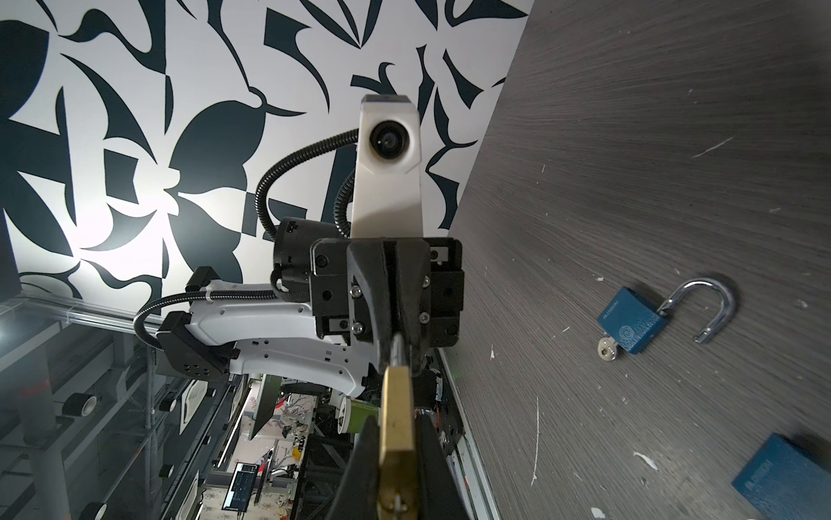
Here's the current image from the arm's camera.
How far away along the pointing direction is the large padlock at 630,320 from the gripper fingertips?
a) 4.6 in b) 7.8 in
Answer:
a) 4.6 in
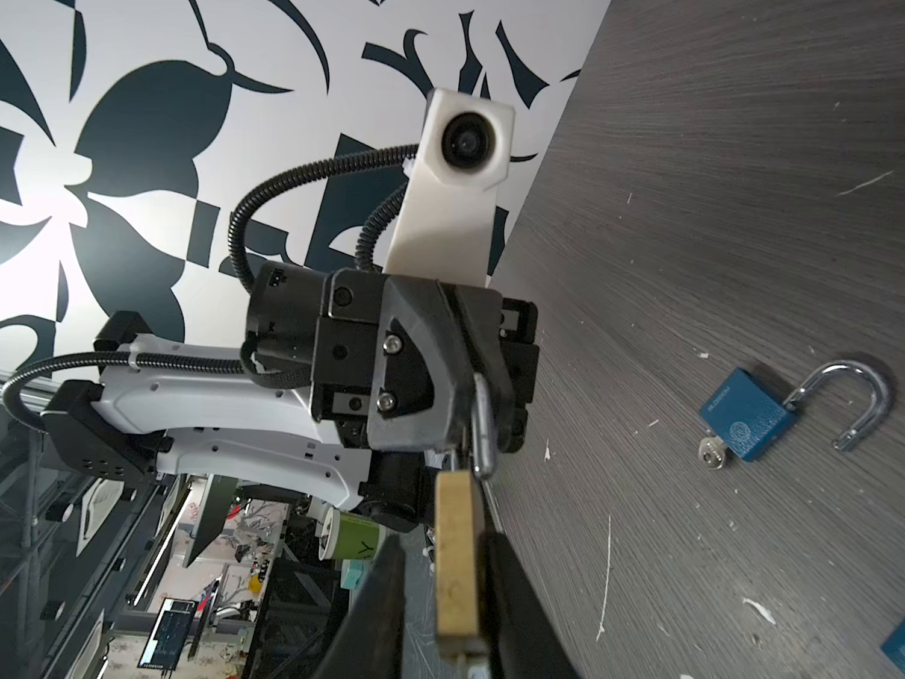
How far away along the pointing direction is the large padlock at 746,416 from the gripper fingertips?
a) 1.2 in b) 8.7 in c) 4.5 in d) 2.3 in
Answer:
c) 4.5 in
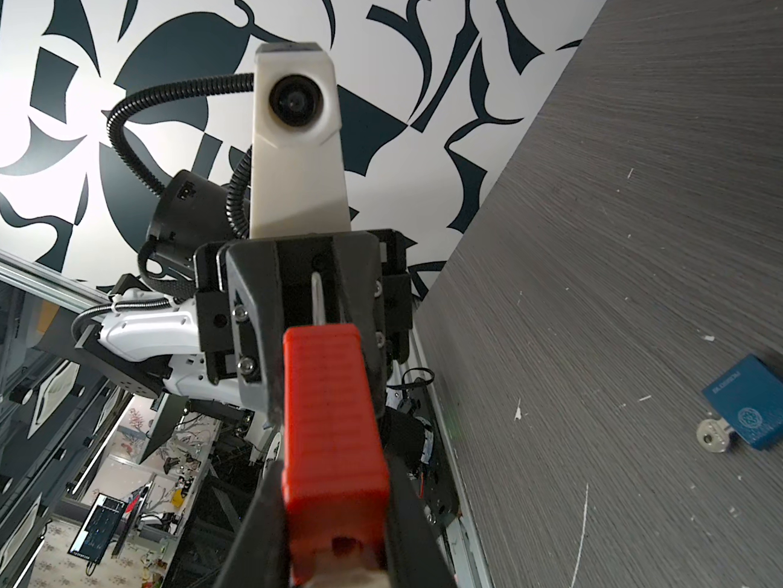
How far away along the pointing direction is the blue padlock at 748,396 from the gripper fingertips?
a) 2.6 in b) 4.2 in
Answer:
b) 4.2 in
